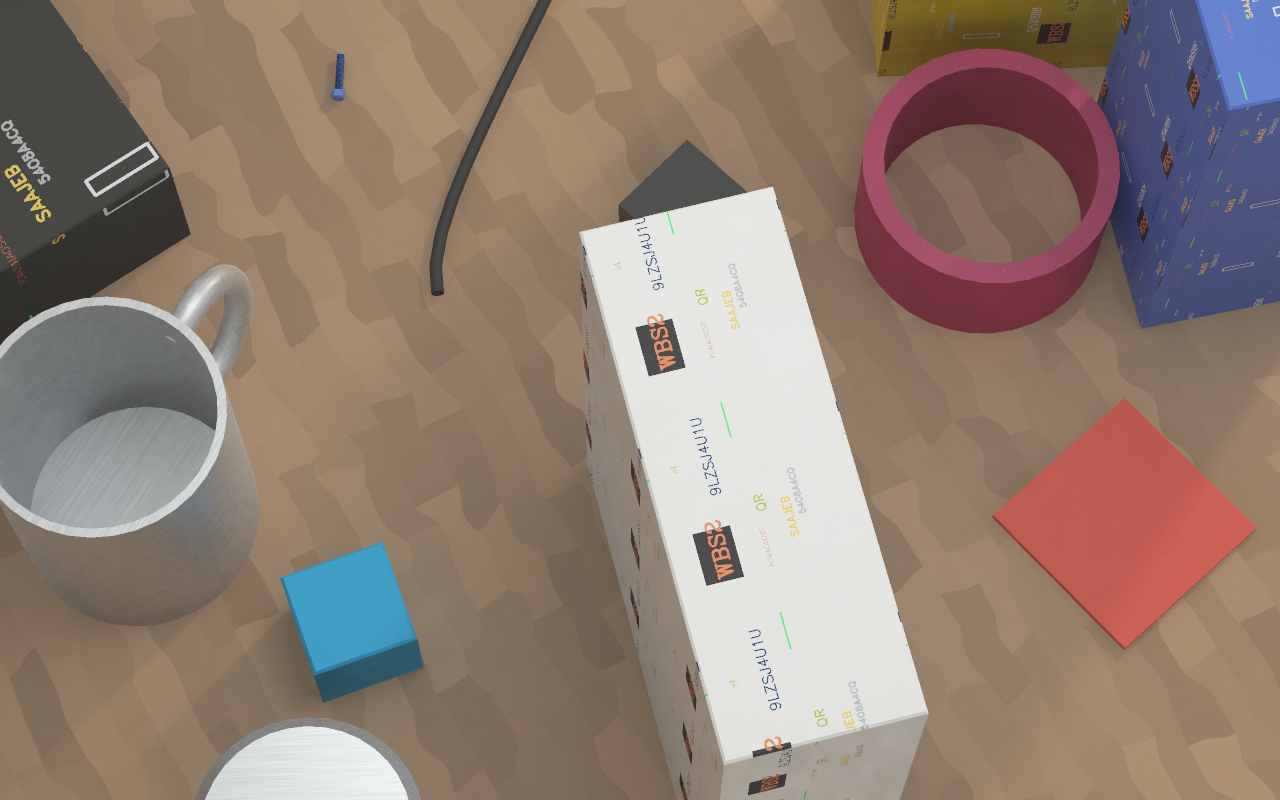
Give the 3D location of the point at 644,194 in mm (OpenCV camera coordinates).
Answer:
(2, -73, 1169)

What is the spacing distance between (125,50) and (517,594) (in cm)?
26.0

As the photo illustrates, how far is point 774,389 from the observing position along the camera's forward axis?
95.5 cm

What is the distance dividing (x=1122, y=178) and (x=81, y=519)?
390 millimetres

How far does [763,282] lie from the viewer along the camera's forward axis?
96.6 cm

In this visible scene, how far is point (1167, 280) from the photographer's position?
1147mm

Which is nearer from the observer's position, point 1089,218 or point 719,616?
point 719,616

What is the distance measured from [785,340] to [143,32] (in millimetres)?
374

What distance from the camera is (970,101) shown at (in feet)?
3.93

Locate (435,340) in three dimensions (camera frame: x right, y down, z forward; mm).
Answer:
(-74, -22, 1187)

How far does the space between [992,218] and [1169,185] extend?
11.0 centimetres

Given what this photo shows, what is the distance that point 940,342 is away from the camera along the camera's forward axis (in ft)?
3.90

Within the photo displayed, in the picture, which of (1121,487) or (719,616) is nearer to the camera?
(719,616)

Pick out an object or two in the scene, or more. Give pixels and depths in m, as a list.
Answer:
- box (739, 514): 0.942 m
- mug (129, 451): 1.168 m

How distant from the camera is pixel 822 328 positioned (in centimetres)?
118.9

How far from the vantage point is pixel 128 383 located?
1151 mm

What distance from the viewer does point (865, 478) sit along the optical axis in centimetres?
117.0
